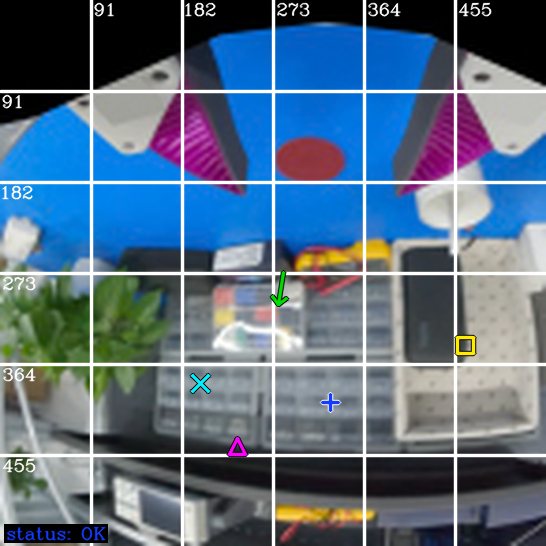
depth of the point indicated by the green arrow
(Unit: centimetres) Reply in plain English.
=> Approximately 64.4 centimeters.
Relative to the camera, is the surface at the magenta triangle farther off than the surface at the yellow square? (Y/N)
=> Y
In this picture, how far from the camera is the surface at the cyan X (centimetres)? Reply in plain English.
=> That's 70.3 centimeters.
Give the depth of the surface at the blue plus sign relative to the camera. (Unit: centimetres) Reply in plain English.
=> Approximately 59.0 centimeters.
